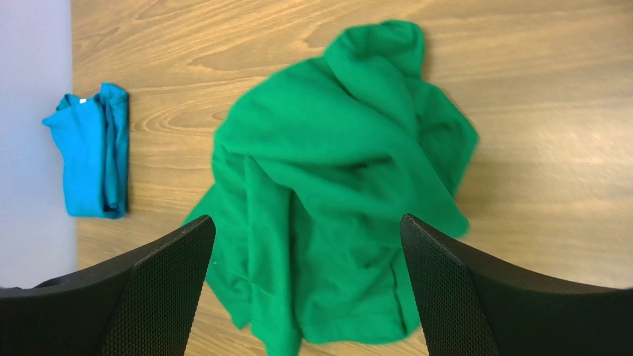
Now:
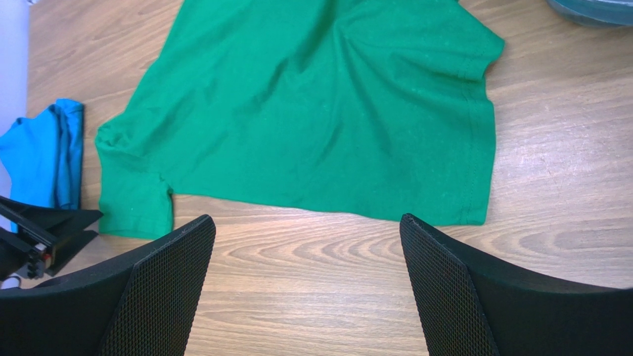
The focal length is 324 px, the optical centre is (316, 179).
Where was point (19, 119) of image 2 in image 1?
[66, 96]
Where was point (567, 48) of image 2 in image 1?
out of view
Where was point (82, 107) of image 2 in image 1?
[127, 96]
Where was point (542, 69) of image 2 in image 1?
out of view
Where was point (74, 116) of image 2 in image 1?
[119, 108]
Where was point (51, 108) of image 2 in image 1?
[96, 97]
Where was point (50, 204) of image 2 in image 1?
[99, 202]
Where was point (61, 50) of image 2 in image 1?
[103, 25]
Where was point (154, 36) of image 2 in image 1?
[203, 28]
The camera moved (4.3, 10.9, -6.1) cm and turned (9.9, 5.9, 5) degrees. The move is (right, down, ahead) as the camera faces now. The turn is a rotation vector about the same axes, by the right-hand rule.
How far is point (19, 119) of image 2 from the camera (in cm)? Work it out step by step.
In image 1: (66, 96)
Lens distortion: small
Corrected for the turn = (66, 96) rotated by (-9.9, -5.9, -5) degrees = (11, 174)
Disparity in y = 174 − 119 = 55 px
Pixels from centre = 174 − 179 = -5 px
Depth = (focal length × move down − pixels from centre × move ahead) / disparity = (324 × 10.9 − (-5) × (-6.1)) / 55 = (3531.6 − 30.5) / 55 = 3501.1 / 55 = 63.7 cm
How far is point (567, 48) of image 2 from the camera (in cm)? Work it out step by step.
In image 1: out of view, so can't triangulate
Depth ≈ 25.7 cm
